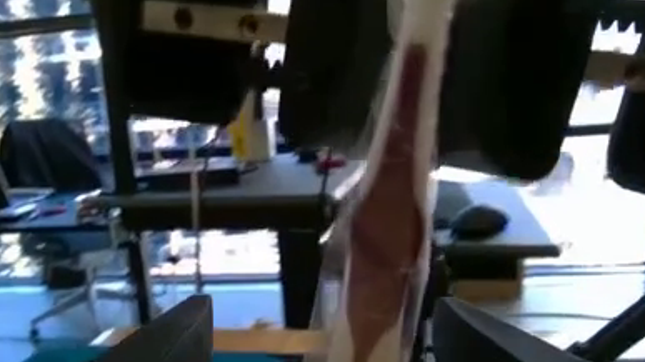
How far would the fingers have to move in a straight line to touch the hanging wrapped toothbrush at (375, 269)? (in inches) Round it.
Approximately 1in.
